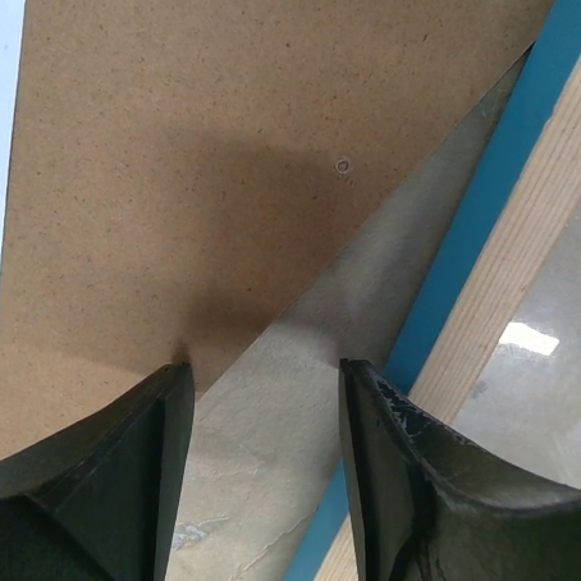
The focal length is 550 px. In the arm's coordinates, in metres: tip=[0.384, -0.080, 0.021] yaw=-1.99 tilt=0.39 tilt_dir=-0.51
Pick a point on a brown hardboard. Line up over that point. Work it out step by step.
Brown hardboard: at (225, 81)
Where the gripper would land: (267, 358)
Gap right in the image ~ -0.008 m
Gap up in the image ~ 0.073 m
Image right, in the arm's axes = (cos(yaw), sin(yaw)) = (cos(-1.99), sin(-1.99)) = (-0.407, -0.913)
Image up, in the arm's axes = (-sin(yaw), cos(yaw)) = (0.913, -0.407)
Move = gap right * image right + gap up * image up = -0.008 * (-0.407, -0.913) + 0.073 * (0.913, -0.407) = (0.070, -0.022) m
Target = tip + move = (0.384, -0.080) + (0.070, -0.022) = (0.454, -0.102) m
Distance to move = sqrt(0.070**2 + (-0.022)**2) = 0.073 m
Lined up to begin with (within 0.02 m)? 0.073 >= 0.02, so no
